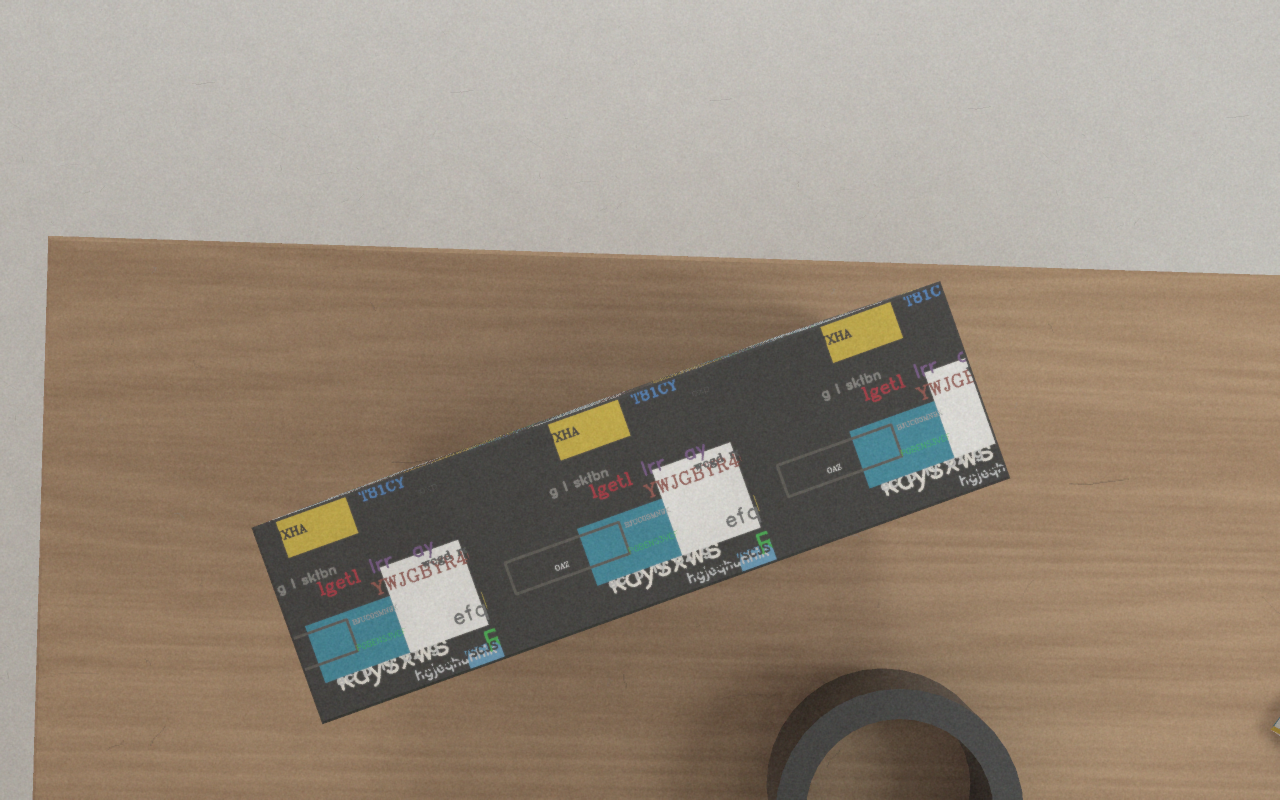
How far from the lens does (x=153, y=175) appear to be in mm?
1436

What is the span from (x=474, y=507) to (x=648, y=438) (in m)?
0.050

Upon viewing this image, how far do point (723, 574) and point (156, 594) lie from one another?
359 millimetres

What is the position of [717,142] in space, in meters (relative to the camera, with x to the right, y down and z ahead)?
(0.067, -0.222, 1.436)

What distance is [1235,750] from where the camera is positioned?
72.2 centimetres

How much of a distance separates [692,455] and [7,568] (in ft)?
3.759

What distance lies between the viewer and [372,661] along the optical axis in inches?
17.69

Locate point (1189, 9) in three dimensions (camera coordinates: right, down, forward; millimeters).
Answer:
(473, -336, 1435)

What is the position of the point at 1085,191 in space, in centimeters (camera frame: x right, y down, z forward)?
(38.4, -18.0, 143.7)

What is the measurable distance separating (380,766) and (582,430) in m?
0.326

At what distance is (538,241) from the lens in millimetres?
1437

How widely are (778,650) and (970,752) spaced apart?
0.300 feet

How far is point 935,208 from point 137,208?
2.254ft

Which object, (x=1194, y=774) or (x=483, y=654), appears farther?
(x=1194, y=774)

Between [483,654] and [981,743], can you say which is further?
[981,743]

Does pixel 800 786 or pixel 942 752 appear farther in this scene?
pixel 942 752

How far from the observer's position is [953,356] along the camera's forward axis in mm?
449

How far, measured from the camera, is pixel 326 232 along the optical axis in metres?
1.437

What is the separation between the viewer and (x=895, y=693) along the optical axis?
673 millimetres

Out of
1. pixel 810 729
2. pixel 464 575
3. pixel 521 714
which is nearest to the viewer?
pixel 464 575

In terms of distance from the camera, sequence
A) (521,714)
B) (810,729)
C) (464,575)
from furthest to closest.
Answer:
(521,714)
(810,729)
(464,575)

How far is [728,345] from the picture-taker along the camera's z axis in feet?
2.362

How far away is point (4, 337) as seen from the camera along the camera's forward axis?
143.8 cm
